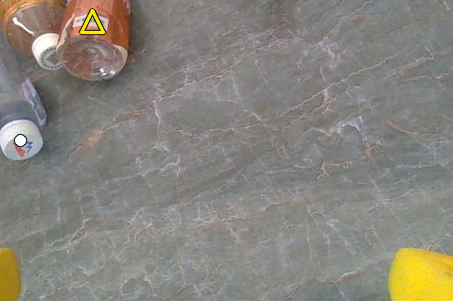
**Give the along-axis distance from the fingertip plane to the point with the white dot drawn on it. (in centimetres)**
19.8

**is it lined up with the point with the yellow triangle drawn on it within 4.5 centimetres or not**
nope

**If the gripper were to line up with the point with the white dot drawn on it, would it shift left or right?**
left

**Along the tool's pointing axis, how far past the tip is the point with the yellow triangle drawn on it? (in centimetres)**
23.4

